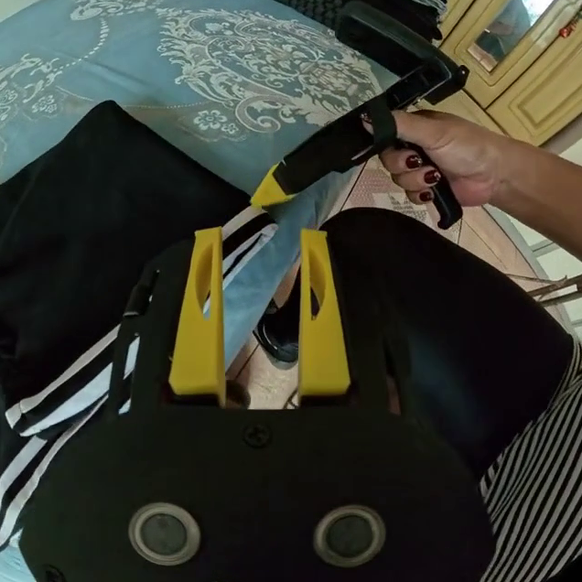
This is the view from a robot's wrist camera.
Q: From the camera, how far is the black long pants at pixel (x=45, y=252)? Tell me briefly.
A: 197 mm, roughly.
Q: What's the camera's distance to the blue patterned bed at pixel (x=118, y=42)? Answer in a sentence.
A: The blue patterned bed at pixel (x=118, y=42) sits about 274 mm away.
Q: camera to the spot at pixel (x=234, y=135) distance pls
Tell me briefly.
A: Roughly 312 mm.
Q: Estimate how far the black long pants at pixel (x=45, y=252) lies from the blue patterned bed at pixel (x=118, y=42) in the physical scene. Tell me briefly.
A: They're about 472 mm apart.
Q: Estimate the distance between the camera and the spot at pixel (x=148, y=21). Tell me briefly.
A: Around 301 mm.
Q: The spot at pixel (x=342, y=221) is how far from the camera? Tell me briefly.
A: Somewhere near 278 mm.
